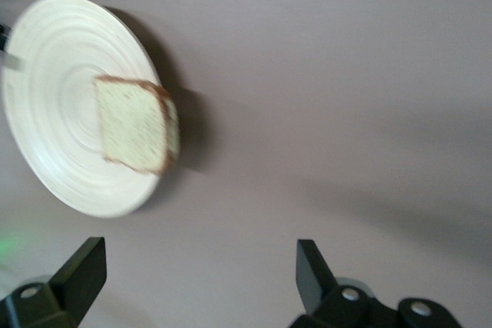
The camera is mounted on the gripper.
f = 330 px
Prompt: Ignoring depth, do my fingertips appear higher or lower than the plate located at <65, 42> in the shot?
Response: Lower.

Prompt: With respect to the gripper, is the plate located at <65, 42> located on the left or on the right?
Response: Left!

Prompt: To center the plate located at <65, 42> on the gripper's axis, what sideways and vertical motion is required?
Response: Left by 19.4 centimeters; up by 14.1 centimeters.

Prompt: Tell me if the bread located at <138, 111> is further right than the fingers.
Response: no

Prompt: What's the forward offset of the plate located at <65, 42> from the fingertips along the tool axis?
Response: Approximately 27.6 centimeters.

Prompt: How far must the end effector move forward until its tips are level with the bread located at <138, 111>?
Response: About 21.0 centimeters.

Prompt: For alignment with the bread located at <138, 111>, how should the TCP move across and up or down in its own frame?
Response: Left by 8.6 centimeters; up by 5.4 centimeters.

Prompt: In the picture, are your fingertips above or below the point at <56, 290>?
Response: Above.

